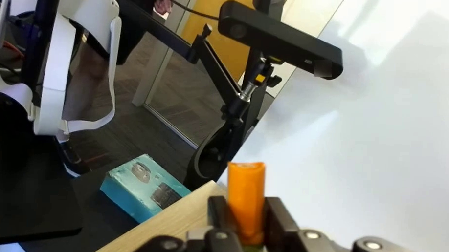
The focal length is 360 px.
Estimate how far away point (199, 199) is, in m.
0.65
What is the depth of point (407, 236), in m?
0.58
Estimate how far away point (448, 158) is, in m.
0.53
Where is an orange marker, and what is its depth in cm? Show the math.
Position in the image: (247, 174)
Edge pixels: (244, 245), (246, 163)
Size in the image = √((246 − 244)² + (245 − 163)²) = 82 px
Physical size ≈ 3.7 cm
Depth = focal length × physical size ÷ size in the image = 360 × 3.7 ÷ 82 = 16.2 cm
